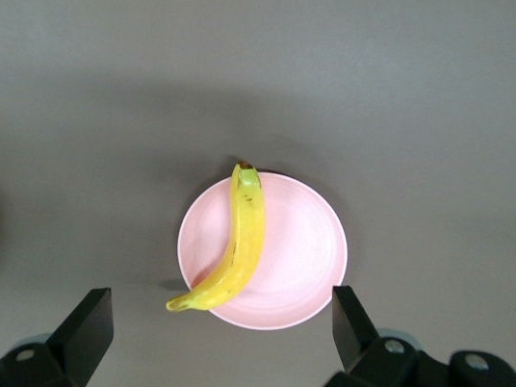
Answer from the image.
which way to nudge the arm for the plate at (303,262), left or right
right

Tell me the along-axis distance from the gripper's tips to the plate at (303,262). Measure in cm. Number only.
27.1

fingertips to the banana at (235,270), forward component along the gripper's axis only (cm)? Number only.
23.9

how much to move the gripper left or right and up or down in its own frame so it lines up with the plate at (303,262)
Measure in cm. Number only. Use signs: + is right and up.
8.1, -9.8

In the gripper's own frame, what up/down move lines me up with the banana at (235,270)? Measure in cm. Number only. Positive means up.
-9.4

